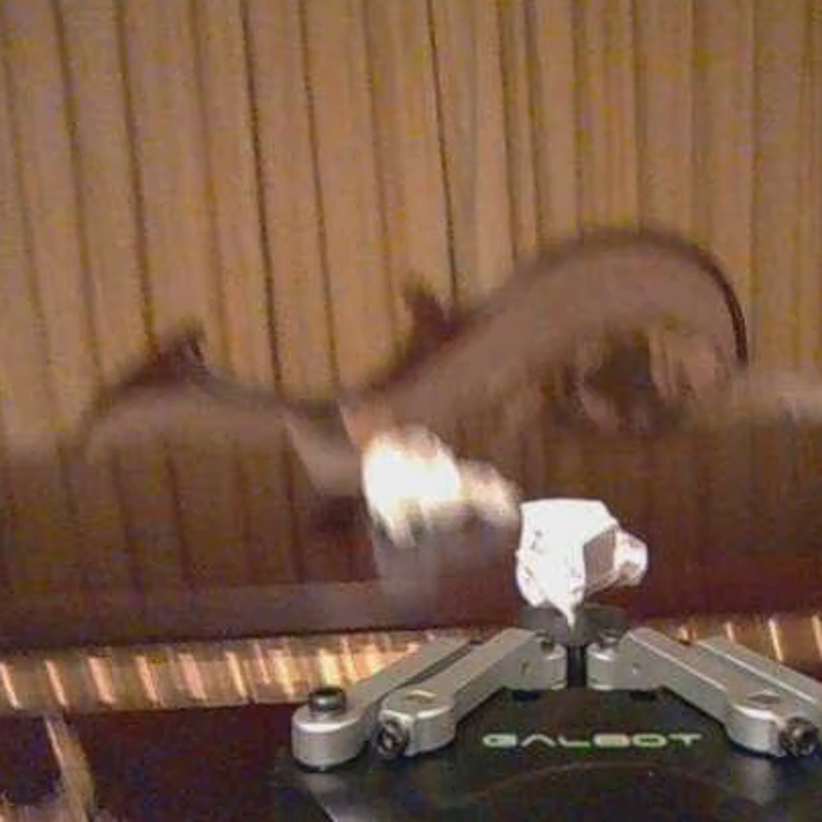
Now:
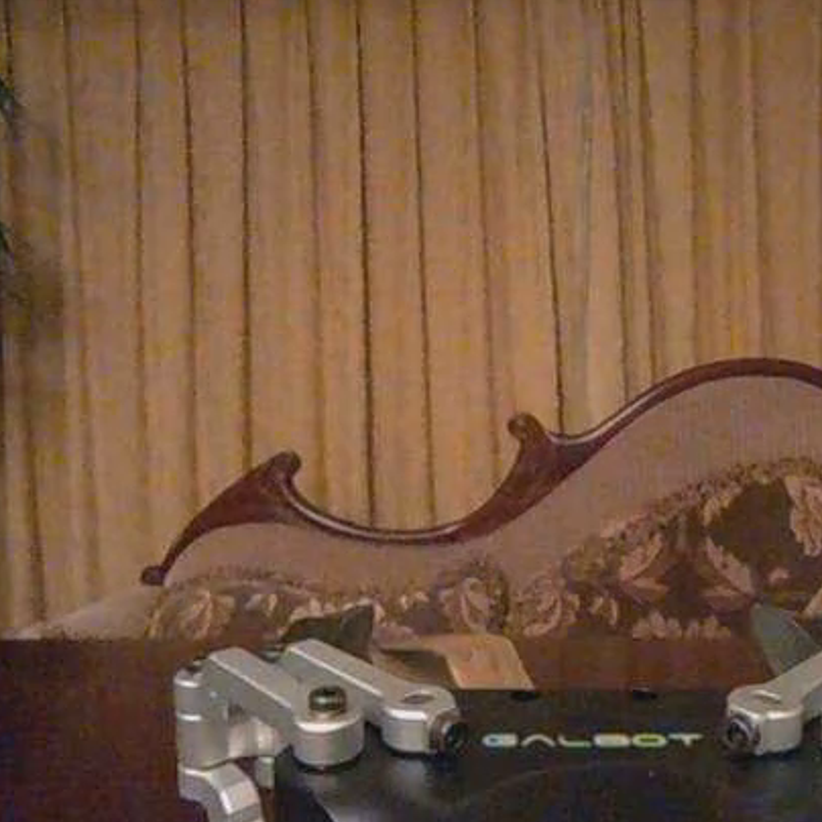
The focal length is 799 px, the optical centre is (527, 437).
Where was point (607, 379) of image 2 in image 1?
[496, 250]
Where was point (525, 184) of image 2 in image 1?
[412, 57]
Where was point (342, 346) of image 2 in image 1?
[237, 222]
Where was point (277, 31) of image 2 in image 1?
out of view
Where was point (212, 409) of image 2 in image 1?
[109, 287]
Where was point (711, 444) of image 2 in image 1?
[586, 308]
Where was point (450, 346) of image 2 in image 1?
[345, 221]
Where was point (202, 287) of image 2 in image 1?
[87, 162]
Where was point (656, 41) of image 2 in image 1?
out of view
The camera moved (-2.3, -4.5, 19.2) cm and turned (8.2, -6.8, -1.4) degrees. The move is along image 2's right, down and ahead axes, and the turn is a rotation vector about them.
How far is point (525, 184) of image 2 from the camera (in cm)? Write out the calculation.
Match in image 1: (412, 57)
Lens distortion: small
Corrected for the turn = (412, 57) rotated by (-8.2, 6.8, 1.4) degrees = (519, 191)
Parallax in y = 191 − 184 = 7 px, too small to triangulate
Estimated depth ≈ 229.3 cm
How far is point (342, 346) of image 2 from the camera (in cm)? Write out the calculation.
Match in image 1: (237, 222)
Lens distortion: small
Corrected for the turn = (237, 222) rotated by (-8.2, 6.8, 1.4) degrees = (350, 341)
Parallax in x = 350 − 342 = 8 px, too small to triangulate
Estimated depth ≈ 235.4 cm
